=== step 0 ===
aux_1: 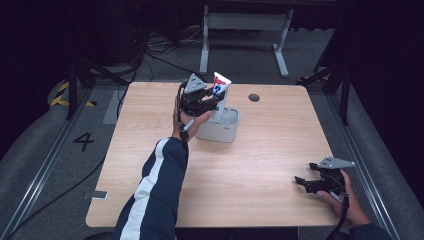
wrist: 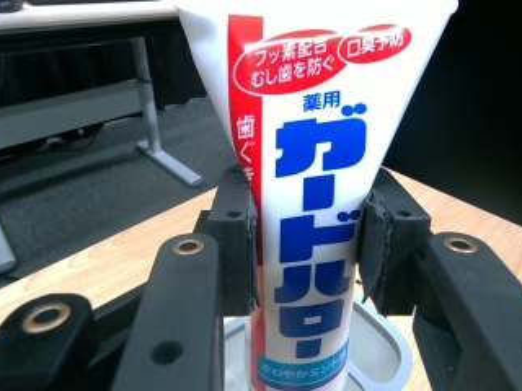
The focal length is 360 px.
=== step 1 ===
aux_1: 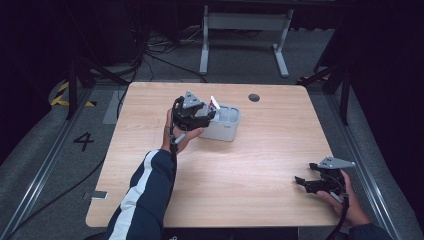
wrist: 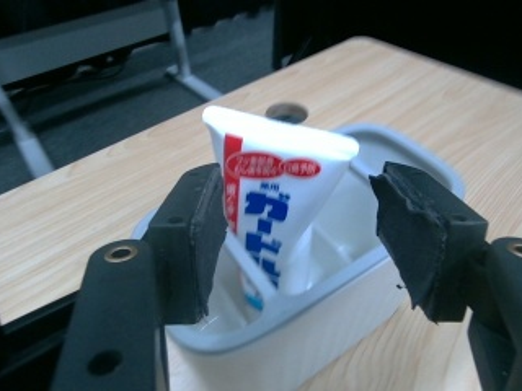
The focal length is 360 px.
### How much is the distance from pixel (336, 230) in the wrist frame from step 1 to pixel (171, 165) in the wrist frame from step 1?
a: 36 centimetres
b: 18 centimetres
b: 18 centimetres

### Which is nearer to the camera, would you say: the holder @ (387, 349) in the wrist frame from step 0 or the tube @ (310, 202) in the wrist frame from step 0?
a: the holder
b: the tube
b: the tube

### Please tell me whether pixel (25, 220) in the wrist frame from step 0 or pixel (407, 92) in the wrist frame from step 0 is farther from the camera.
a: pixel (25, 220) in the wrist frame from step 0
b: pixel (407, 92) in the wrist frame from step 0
a: pixel (25, 220) in the wrist frame from step 0

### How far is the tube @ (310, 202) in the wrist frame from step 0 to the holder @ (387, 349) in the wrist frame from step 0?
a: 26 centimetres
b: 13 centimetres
a: 26 centimetres

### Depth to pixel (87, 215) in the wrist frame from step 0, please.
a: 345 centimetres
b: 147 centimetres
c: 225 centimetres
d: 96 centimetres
b: 147 centimetres

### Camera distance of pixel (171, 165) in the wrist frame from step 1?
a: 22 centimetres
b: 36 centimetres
b: 36 centimetres

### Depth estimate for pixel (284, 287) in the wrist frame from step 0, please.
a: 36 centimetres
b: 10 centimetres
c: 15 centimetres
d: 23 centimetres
b: 10 centimetres

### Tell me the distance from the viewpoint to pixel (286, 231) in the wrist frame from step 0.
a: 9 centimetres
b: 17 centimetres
a: 9 centimetres

